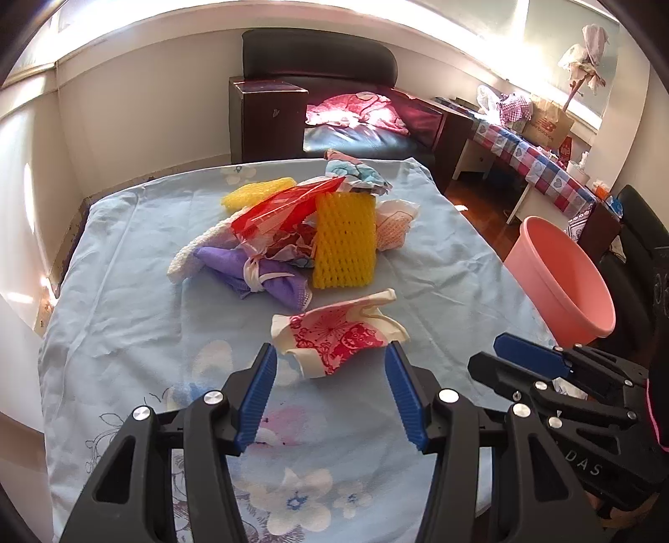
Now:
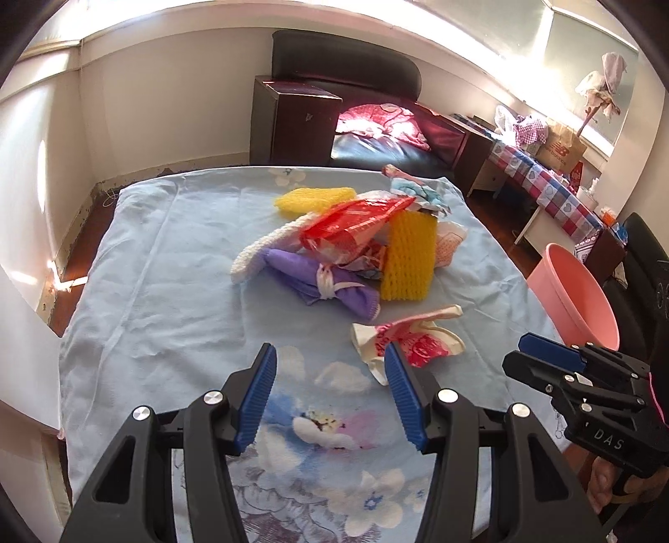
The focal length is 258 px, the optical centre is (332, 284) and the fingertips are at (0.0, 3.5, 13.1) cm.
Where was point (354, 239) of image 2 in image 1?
[260, 228]
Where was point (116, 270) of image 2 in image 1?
[82, 281]
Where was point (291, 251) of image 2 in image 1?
[226, 247]
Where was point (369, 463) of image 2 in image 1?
[293, 460]
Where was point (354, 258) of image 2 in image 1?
[279, 247]
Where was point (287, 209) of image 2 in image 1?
[230, 207]
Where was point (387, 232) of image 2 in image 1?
[315, 217]
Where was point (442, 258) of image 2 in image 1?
[390, 240]
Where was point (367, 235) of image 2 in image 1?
[275, 222]
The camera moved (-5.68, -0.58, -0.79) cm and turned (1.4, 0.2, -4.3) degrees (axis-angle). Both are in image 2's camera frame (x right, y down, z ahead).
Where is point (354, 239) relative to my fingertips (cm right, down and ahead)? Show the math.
In image 1: (260, 228)
Lens distortion: small
Without the rotation = (260, 228) rotated by (-1.4, -0.2, 4.3) degrees = (264, 229)
Disparity in x = 264 - 354 = -90 px
Pixels from centre = 264 - 332 = -68 px
Depth = (focal length × move right - pixels from centre × move ahead) / disparity = (258 × (-5.68) - (-68) × (-0.79)) / (-90) = (-1465.44 - 53.72) / (-90) = -1519.16 / (-90) = 16.9 cm
Right of the camera = (x - centre x) × depth / focal length = (354 - 332) × 16.9 / 258 = 1.4 cm
Down from the camera = (y - centre y) × depth / focal length = (239 - 284) × 16.9 / 258 = -2.9 cm
Offset = (right, down, depth) - fingertips = (1.4, -2.9, 16.9) - (0.0, 3.5, 13.1) = (1.4, -6.4, 3.8) cm
Between the fingers? no
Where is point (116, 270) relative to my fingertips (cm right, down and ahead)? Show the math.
In image 1: (82, 281)
Lens distortion: too large to triangulate
Depth by eye ≈ 18.1 cm
Right of the camera ≈ -20.4 cm
Down from the camera ≈ -1.3 cm
Offset = (right, down, depth) - fingertips = (-20.4, -1.3, 18.1) - (0.0, 3.5, 13.1) = (-20.4, -4.8, 5.0) cm
Between the fingers? no
